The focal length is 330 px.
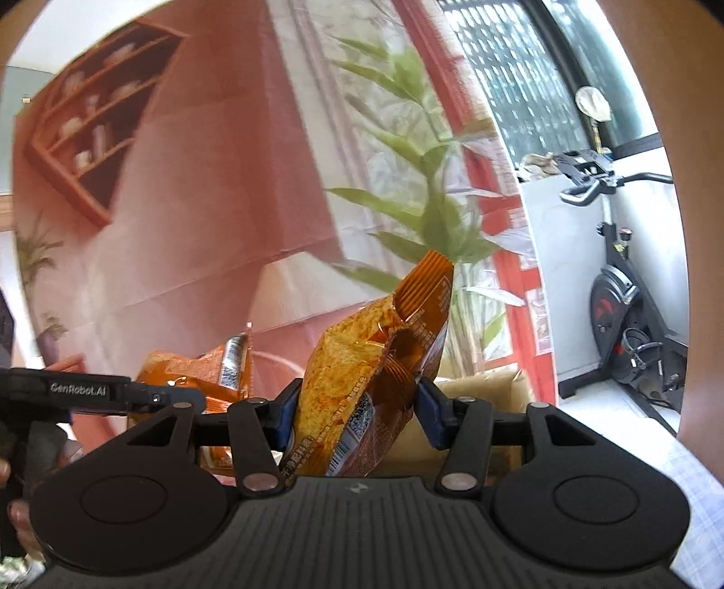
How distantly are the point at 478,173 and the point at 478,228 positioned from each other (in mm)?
109

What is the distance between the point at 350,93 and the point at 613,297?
117.3 cm

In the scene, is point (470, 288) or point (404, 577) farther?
point (470, 288)

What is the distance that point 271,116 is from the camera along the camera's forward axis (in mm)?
557

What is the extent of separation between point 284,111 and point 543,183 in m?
1.27

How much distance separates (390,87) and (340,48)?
0.14 m

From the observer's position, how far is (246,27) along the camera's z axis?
20.42 inches

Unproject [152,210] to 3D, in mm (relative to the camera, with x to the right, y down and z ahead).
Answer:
(-404, -176, 560)

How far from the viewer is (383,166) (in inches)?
23.00

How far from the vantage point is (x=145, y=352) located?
593 mm

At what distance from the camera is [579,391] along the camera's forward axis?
1.31 metres

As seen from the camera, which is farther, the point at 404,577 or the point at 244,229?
the point at 244,229

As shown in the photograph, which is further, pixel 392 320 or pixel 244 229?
pixel 244 229

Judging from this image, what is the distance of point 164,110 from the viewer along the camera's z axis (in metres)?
0.53

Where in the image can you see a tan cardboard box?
[479, 389]

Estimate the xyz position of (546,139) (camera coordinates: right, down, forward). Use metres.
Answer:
(1.031, -0.874, 1.495)

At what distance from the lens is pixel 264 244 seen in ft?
1.92

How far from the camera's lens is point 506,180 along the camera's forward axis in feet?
1.97
